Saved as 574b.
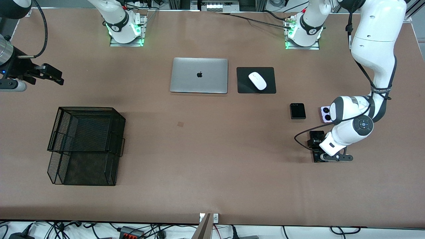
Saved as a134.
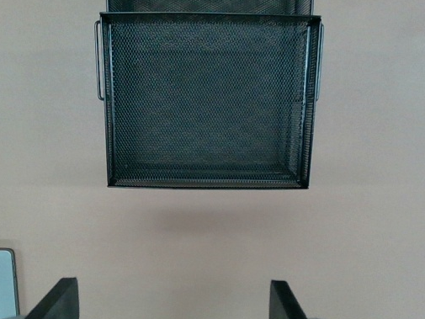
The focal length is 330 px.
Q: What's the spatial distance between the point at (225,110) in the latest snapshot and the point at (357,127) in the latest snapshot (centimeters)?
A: 22.1
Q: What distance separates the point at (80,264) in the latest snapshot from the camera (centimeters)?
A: 56.2
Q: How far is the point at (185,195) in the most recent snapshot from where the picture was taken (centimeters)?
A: 55.2
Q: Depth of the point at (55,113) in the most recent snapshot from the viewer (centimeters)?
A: 51.8
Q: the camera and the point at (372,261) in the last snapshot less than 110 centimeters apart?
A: Yes.
